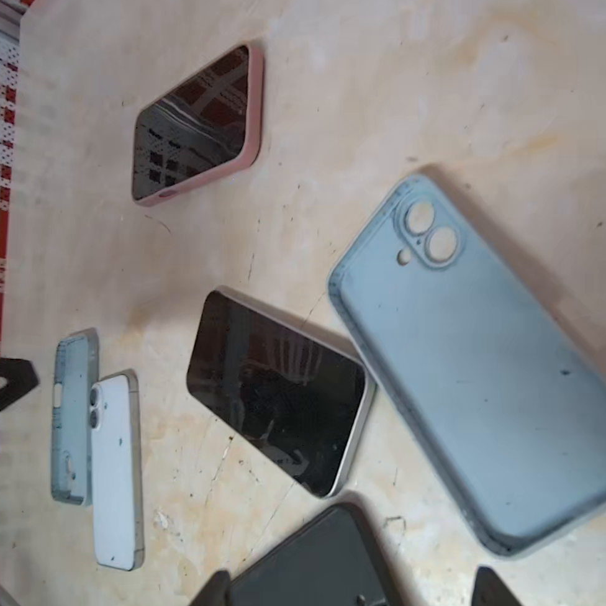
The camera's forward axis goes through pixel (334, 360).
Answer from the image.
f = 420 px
### Quick one: the white phone relative to the gripper fingertips, in cm, axes x right, y down, z forward?
(-18.6, 6.8, 24.7)

